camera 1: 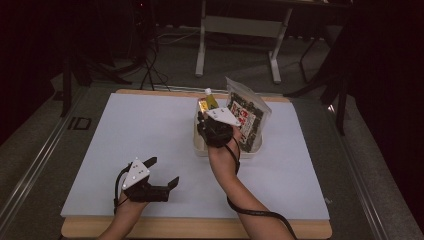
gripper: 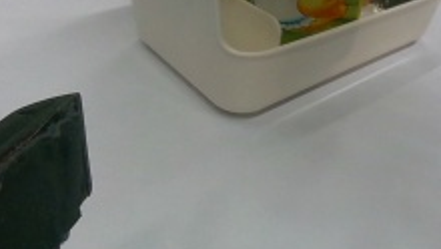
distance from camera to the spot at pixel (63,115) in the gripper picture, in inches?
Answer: 3.2
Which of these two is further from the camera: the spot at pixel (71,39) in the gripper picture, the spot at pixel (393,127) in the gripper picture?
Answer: spot at pixel (71,39) in the gripper picture
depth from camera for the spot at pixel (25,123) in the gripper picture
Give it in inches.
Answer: 3.0
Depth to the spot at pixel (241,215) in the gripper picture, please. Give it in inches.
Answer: 8.4
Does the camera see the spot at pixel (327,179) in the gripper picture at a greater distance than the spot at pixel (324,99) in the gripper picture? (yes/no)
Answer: no
